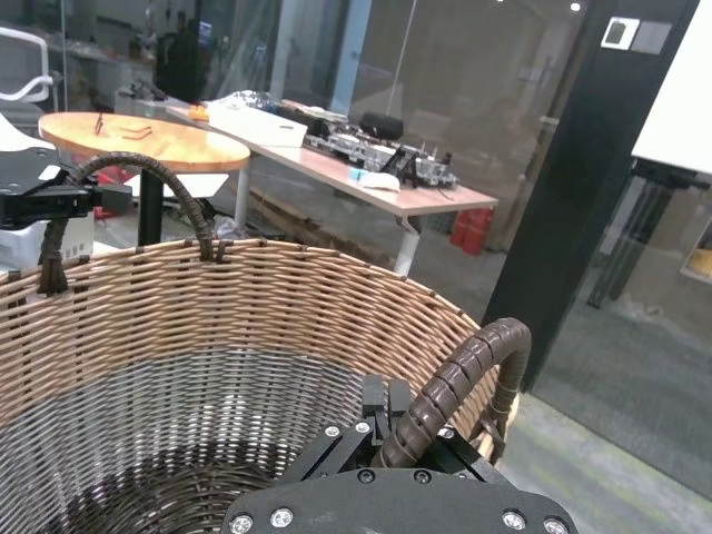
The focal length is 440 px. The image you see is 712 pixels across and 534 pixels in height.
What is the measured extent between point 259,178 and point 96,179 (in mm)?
2612

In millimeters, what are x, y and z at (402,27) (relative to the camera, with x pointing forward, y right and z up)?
(2104, 222, 1169)

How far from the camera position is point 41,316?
31.1cm

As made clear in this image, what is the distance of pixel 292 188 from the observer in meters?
2.701

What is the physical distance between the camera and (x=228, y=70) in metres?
3.053

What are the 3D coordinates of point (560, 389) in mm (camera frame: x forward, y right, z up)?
(1736, 812, -480)

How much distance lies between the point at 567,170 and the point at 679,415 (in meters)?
0.928

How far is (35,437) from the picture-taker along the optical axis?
320 mm

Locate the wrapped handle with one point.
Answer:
(456, 378)

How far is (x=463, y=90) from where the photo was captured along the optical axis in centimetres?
182.8

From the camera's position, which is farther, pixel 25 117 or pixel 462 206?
pixel 25 117

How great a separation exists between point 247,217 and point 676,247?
6.996 feet

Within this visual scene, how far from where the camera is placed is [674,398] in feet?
4.907

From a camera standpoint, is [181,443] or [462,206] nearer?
[181,443]

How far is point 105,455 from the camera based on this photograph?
367mm

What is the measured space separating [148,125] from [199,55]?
2.177m

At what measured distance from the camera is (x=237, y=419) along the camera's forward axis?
16.72 inches

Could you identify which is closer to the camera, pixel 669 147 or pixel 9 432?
pixel 9 432
